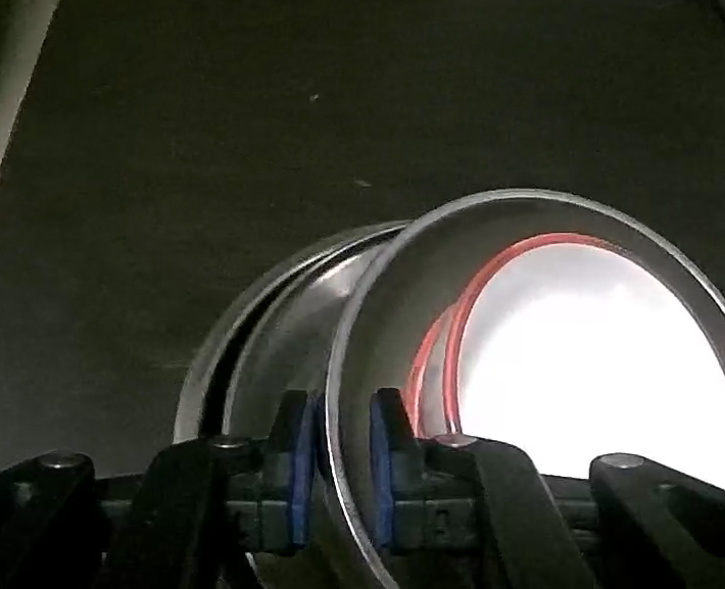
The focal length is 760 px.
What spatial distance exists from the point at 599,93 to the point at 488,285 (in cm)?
23.4

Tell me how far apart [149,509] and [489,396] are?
96 mm

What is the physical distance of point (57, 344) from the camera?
237mm

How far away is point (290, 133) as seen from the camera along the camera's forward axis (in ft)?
1.017

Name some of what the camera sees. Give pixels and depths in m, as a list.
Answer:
- red-rimmed white plate [596,367]: 0.176 m
- black table [392,94]: 0.336 m

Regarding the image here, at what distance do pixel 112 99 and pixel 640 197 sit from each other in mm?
237

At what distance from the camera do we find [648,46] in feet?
1.324

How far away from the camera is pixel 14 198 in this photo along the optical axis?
0.869 feet

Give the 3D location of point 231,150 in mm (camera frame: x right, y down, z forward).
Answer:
(-52, -57, 298)

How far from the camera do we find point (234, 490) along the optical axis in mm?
108

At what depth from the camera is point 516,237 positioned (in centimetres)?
18.5

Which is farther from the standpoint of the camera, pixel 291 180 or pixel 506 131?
pixel 506 131

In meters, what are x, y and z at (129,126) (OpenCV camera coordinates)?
(-0.095, -0.068, 0.296)

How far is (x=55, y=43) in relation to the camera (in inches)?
12.38

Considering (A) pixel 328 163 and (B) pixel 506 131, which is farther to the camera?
(B) pixel 506 131

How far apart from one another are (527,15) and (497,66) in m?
0.059

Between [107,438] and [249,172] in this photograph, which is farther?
[249,172]

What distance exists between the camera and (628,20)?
1.366 ft
